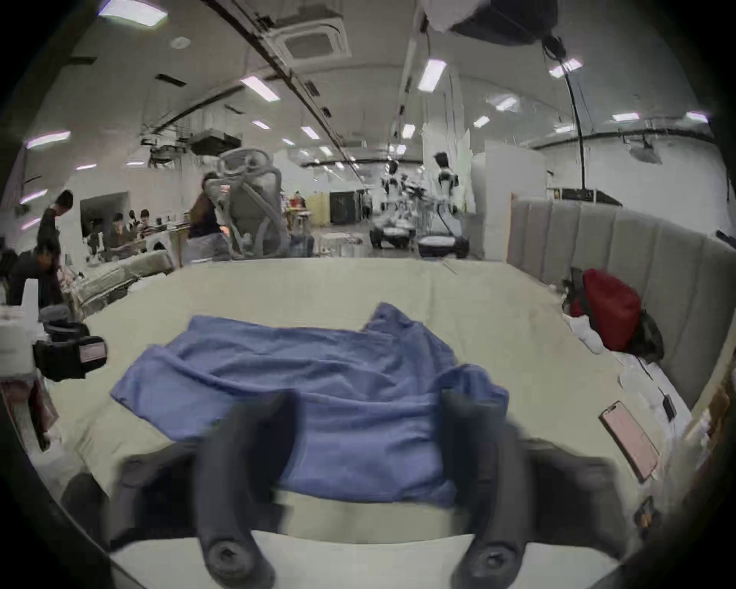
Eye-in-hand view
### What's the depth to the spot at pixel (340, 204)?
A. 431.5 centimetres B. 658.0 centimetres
B

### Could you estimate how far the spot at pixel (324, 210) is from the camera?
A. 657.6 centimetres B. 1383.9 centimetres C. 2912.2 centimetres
A

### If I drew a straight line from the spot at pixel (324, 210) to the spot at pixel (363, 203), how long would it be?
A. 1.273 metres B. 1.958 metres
A

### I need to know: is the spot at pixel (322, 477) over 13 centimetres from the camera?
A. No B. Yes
B

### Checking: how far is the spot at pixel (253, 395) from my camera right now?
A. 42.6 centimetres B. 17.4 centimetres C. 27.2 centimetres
C

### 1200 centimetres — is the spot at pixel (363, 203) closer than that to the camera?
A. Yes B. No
A

